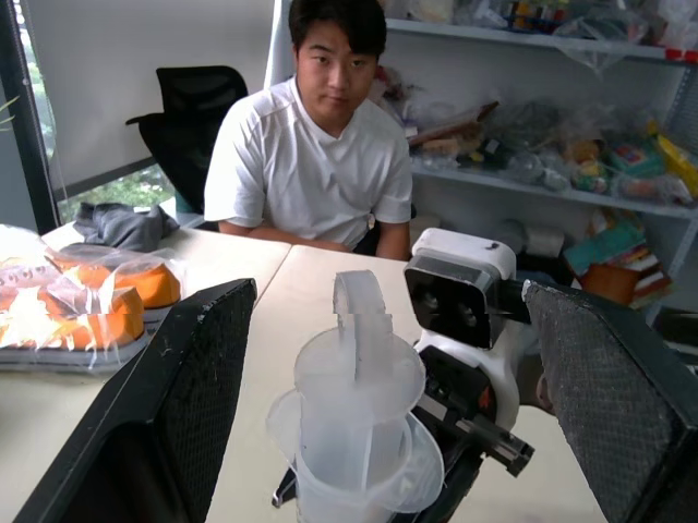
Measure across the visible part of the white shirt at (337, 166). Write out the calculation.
Physical size ~ 45.4 cm
Edges: (216, 143), (411, 180)
Size in the image = sqrt((411 - 216)**2 + (180 - 143)**2) = 198 px
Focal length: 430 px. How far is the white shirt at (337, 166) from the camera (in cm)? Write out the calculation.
Depth = focal length * physical size / size in the image = 430 * 45.4 / 198 = 98.6 cm
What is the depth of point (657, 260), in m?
1.39
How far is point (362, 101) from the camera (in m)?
0.91
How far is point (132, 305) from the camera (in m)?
0.44
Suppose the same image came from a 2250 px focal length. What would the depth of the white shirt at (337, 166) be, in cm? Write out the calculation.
Depth = focal length * physical size / size in the image = 2250 * 45.4 / 198 = 515.9 cm
